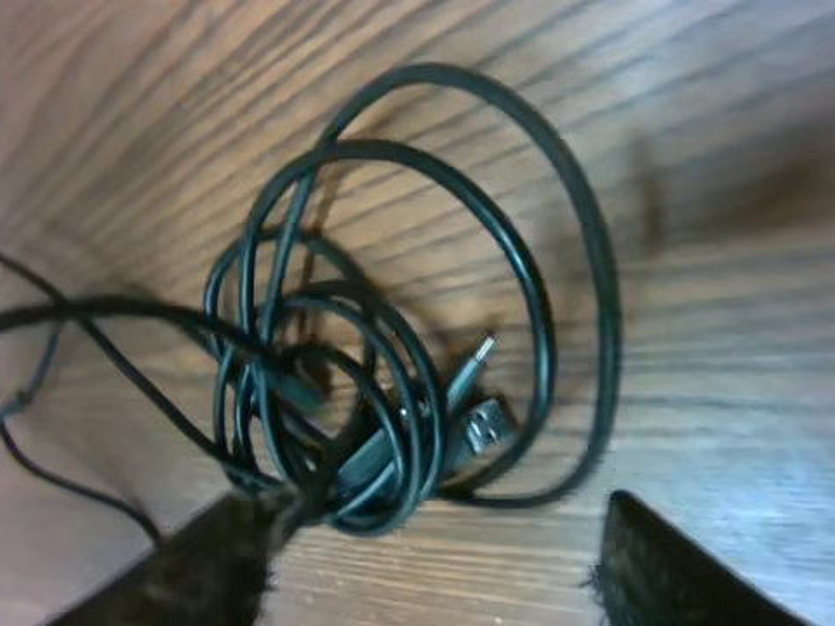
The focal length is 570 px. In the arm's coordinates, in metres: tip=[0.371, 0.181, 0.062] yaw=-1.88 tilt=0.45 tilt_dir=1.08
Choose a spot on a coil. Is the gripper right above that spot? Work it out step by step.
Coil: pixel (397, 364)
Spot straight below the gripper: (554, 362)
Gap right in the picture ~ -0.044 m
Gap up in the picture ~ -0.007 m
Picture right, in the arm's axes = (cos(yaw), sin(yaw)) = (cos(-1.88), sin(-1.88)) = (-0.304, -0.953)
Picture up, in the arm's axes = (-sin(yaw), cos(yaw)) = (0.953, -0.304)
Move = gap right * picture right + gap up * picture up = -0.044 * (-0.304, -0.953) + (-0.007) * (0.953, -0.304) = (0.007, 0.044) m
Goal = tip + move = (0.371, 0.181) + (0.007, 0.044) = (0.378, 0.225) m
Length of the move = sqrt(0.007**2 + 0.044**2) = 0.045 m
Lined up (within 0.02 m)? 0.045 >= 0.02, so no
